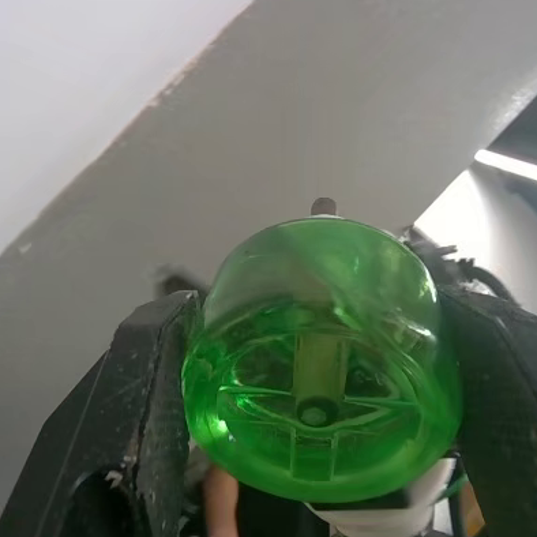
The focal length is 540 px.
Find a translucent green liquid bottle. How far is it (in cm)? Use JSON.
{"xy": [320, 375], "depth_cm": 8.4}
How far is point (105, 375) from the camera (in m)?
0.071
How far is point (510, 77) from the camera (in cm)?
79.9
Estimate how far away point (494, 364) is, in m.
0.075
